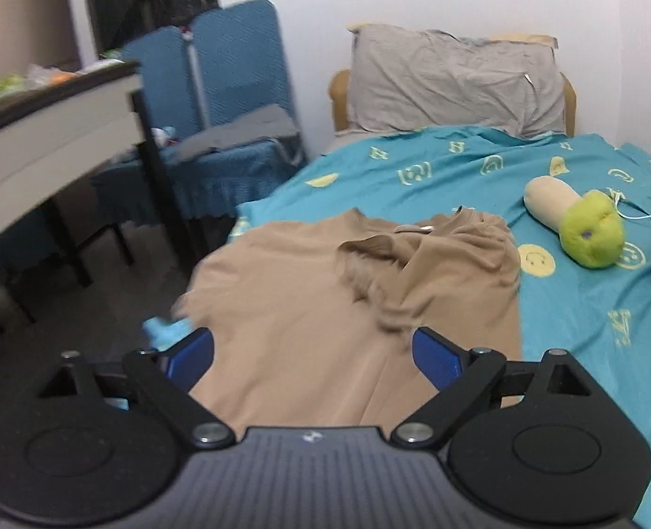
From the lens, the point at (545, 216) is about 47.2 cm away.
The distance from the camera to the point at (597, 258) is 39.0 cm.
As far as I can tell, the green-headed plush toy at (589, 226) is 38.5 cm from the camera.
Comparing the point at (168, 392) and the point at (558, 229), the smaller distance from the camera belongs to the point at (168, 392).
Of the point at (518, 26) and the tan T-shirt at (308, 314), the camera is closer to the tan T-shirt at (308, 314).
